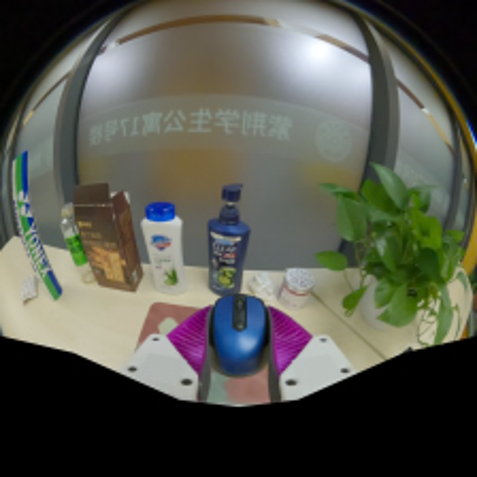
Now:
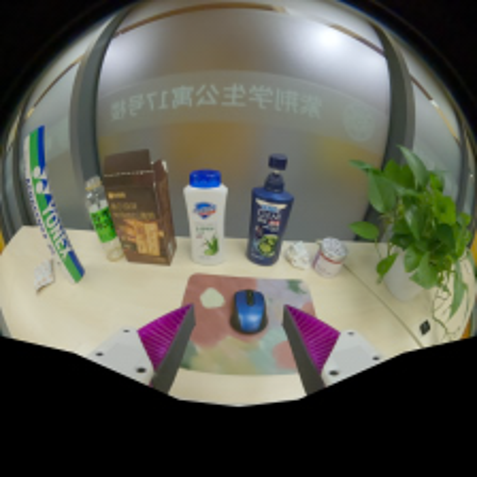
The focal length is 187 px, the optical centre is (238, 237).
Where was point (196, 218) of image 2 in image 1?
[154, 250]
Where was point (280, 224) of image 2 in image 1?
[236, 257]
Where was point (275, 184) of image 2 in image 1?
[229, 216]
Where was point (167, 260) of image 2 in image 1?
[132, 287]
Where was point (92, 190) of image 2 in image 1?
[67, 216]
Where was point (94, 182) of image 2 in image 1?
[68, 208]
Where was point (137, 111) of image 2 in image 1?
[111, 137]
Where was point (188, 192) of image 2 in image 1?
[145, 225]
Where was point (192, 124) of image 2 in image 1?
[160, 152]
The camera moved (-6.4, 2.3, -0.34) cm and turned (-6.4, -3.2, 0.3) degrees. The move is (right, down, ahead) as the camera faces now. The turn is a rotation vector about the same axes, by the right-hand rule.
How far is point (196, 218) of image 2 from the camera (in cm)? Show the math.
Same point in image 1: (154, 250)
Lens distortion: too large to triangulate
Estimated depth: about 34.5 cm
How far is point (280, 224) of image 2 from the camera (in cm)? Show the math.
Same point in image 1: (236, 257)
Lens distortion: small
Corrected for the turn = (236, 257) rotated by (6.4, 3.2, -0.3) degrees = (246, 236)
Parallax in x = 246 - 280 = -34 px
Pixels from centre = 246 - 238 = 8 px
Depth = (focal length * move right - pixels from centre * move ahead) / parallax = (187 * (-6.4) - 8 * (-0.34)) / (-34) = (-1196.8 - (-2.72)) / (-34) = -1194.08 / (-34) = 35.1 cm
